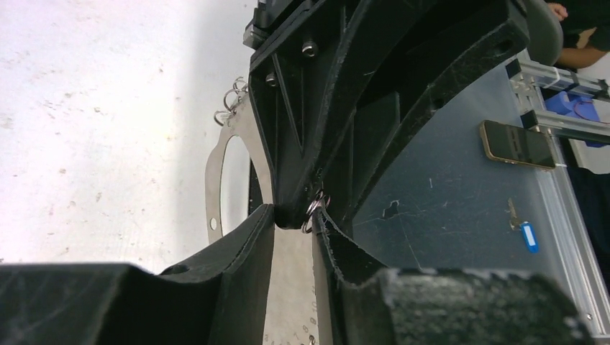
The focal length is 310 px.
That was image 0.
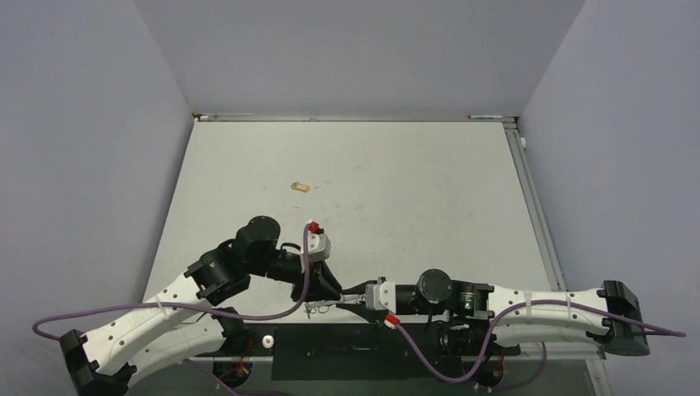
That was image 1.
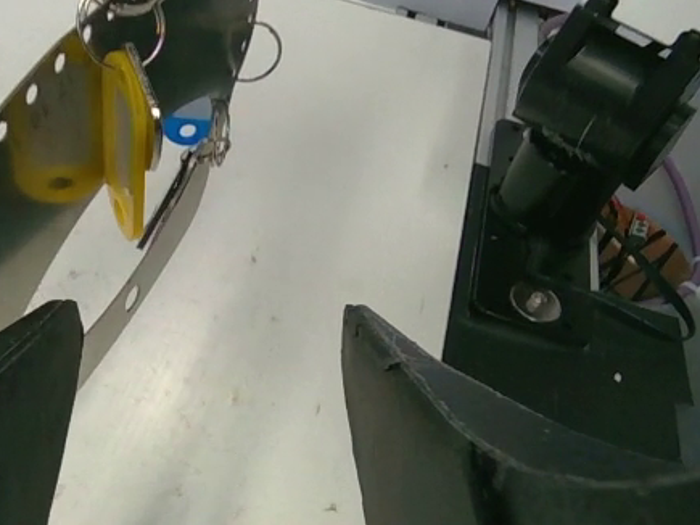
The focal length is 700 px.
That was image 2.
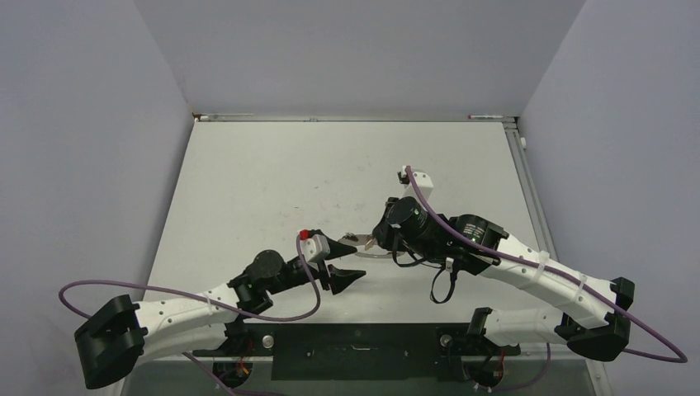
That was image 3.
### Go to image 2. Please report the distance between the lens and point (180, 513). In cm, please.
~30.5 cm

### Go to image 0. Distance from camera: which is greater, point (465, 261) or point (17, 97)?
point (465, 261)

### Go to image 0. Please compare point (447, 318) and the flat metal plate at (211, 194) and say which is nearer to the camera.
point (447, 318)

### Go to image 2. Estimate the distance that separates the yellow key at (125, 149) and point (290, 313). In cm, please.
~25.3 cm

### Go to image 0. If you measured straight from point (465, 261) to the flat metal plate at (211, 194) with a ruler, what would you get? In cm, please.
~36.1 cm

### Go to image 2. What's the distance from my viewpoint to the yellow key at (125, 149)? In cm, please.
~14.6 cm

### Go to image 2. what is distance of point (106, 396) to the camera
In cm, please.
~33.0 cm

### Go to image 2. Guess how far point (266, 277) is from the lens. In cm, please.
~40.5 cm

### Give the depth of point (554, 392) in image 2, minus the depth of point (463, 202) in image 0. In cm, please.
-7.4 cm

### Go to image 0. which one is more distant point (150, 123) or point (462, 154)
point (462, 154)

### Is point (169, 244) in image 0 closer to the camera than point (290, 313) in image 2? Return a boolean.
true

